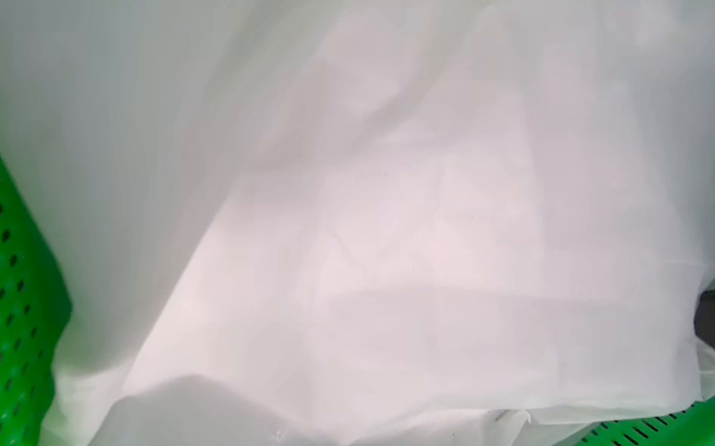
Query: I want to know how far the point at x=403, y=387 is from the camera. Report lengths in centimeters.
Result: 18.3 centimeters
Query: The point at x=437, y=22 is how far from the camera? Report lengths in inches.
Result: 5.6 inches
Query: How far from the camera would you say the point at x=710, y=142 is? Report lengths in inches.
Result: 8.2 inches
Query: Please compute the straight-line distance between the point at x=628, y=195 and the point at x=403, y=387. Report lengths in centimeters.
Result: 10.8 centimeters
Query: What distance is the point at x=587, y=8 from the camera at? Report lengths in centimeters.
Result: 16.2 centimeters
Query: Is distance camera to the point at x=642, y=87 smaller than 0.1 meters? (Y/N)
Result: N
